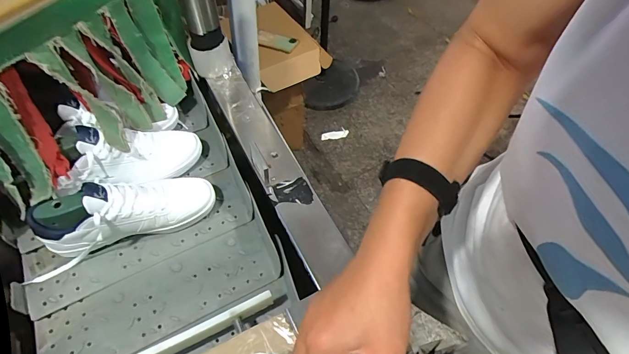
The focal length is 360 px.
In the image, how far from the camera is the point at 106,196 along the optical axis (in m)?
0.550

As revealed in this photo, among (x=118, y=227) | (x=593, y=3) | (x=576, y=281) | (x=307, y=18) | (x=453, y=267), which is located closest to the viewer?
(x=593, y=3)

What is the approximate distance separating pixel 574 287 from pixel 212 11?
74.9 cm

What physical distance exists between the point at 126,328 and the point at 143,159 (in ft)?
0.924

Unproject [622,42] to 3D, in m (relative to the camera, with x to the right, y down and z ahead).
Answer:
(0.171, -0.075, 0.201)

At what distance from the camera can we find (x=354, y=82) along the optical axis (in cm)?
193.7

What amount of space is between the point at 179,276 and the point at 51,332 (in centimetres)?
20.5

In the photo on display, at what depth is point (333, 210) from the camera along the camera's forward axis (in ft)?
4.873

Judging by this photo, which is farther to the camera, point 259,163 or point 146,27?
point 146,27

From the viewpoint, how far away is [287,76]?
3.911ft

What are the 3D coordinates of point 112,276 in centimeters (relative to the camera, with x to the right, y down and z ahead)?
(-34.1, 16.8, 61.1)

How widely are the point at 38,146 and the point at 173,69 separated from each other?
0.290 m

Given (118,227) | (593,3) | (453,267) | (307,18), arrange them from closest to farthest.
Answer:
(593,3) → (453,267) → (118,227) → (307,18)

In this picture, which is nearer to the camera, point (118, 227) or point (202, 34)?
point (118, 227)

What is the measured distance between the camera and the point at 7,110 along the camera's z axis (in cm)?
52.9

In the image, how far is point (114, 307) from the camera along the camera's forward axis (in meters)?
0.588

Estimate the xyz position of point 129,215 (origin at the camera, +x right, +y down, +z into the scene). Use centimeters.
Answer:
(-29.3, 6.1, 57.4)

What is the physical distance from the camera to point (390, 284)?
302mm

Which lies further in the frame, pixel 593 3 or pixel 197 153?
pixel 197 153

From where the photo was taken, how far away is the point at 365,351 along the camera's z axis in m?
0.295

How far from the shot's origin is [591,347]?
30.8cm

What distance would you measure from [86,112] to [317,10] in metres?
1.938

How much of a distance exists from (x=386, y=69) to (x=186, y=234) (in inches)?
65.84
